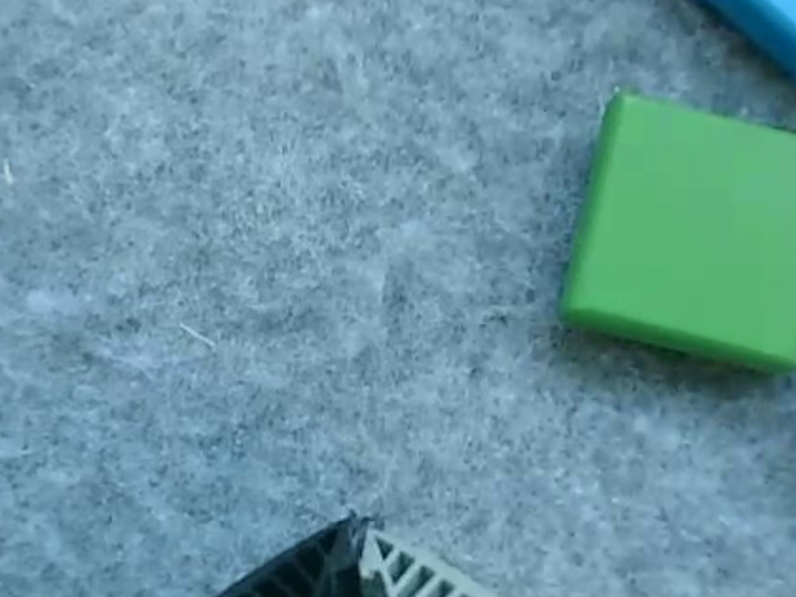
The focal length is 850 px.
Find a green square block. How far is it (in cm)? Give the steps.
Location: (705, 217)
Edge pixels: (676, 349), (729, 120)
Span in the image = sqrt((729 - 676)^2 + (349 - 120)^2) = 235 px
Actual span ≈ 3.5 cm
Distance = focal length * actual span / span in the image = 850 * 3.5 / 235 = 12.7 cm
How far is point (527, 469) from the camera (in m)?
0.133
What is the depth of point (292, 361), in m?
0.135
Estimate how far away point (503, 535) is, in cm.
13.2
